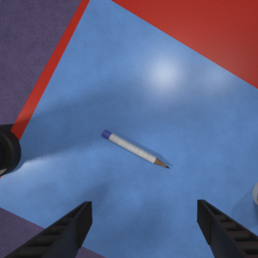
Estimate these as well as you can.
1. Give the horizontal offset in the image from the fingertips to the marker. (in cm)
Left: 2.1 centimeters.
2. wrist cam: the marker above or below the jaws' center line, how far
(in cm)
Up: 0.8 centimeters.
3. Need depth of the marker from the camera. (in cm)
31.4 centimeters.
